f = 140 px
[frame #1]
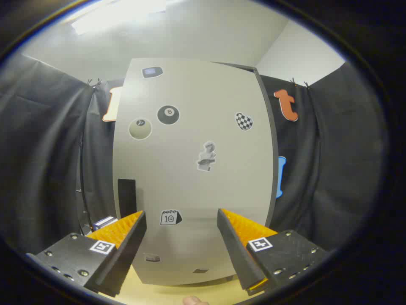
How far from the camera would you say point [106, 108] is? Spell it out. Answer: seventy-two centimetres
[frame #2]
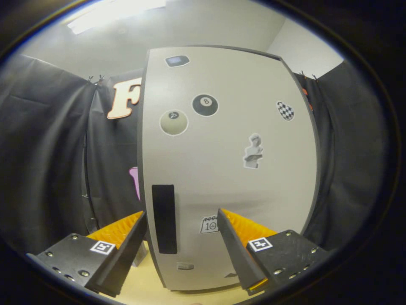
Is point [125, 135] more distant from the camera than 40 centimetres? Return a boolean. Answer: true
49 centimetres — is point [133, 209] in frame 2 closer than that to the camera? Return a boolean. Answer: false
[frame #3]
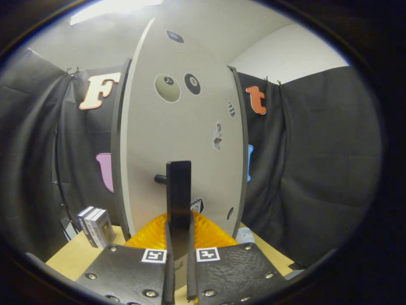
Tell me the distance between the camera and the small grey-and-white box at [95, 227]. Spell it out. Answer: thirty-nine centimetres
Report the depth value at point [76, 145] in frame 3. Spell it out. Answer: fifty-seven centimetres
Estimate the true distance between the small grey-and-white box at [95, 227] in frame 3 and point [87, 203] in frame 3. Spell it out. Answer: thirty centimetres
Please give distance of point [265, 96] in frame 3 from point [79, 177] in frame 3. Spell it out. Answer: one hundred fifty-two centimetres
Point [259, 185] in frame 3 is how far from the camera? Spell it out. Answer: ninety-nine centimetres
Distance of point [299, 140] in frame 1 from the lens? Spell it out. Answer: eighty-one centimetres
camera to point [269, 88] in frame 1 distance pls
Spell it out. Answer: eighty-three centimetres
